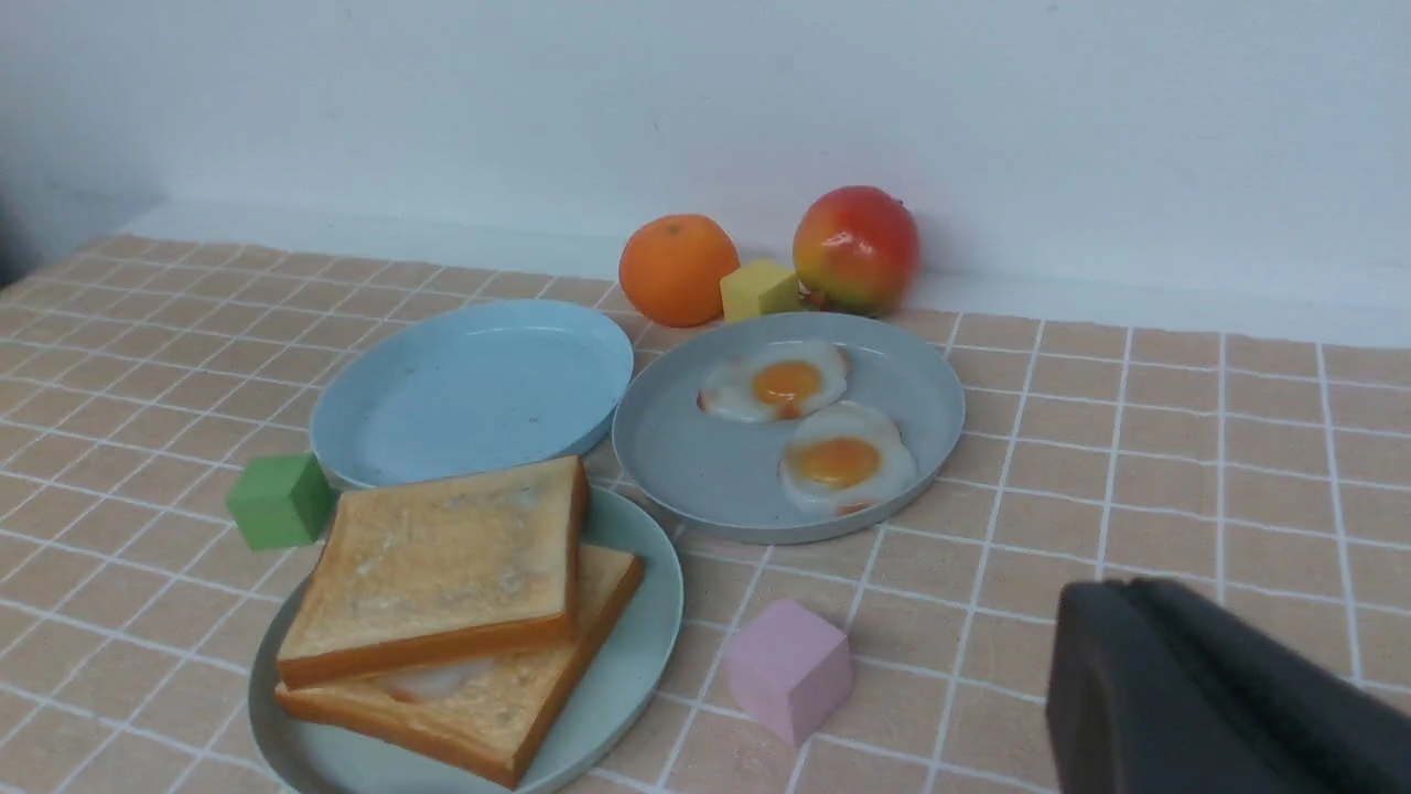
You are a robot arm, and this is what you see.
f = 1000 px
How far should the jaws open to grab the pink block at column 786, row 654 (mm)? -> 47
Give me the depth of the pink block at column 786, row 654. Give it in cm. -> 37.7
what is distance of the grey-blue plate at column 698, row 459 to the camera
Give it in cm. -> 52.5
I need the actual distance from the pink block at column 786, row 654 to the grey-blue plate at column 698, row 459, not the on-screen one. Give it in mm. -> 166
